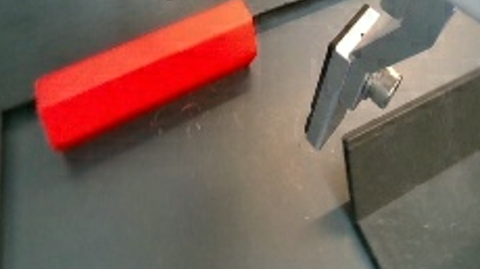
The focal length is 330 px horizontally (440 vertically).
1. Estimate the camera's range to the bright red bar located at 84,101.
20.9 cm
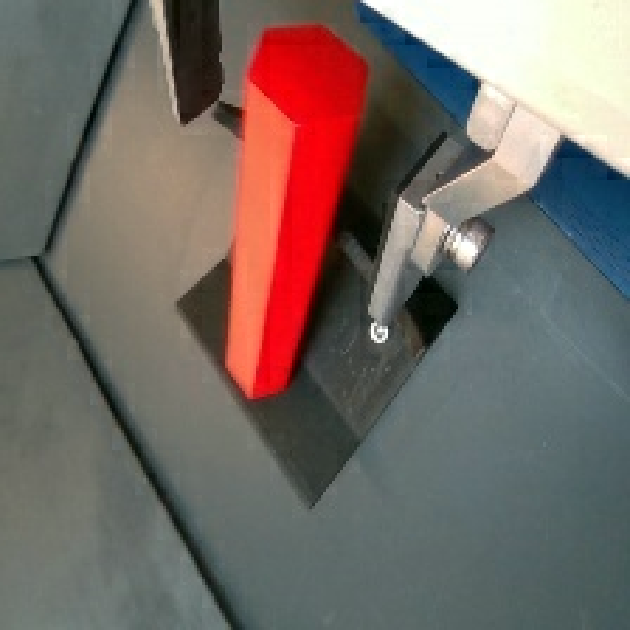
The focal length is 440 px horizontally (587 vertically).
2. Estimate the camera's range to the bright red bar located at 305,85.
13.4 cm
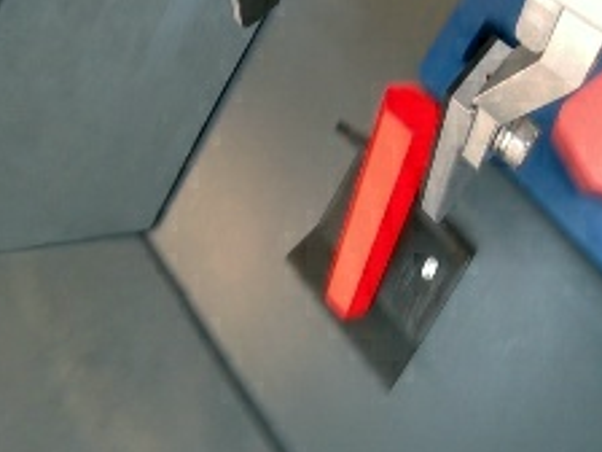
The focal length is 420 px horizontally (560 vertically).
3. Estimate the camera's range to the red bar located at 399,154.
25.8 cm
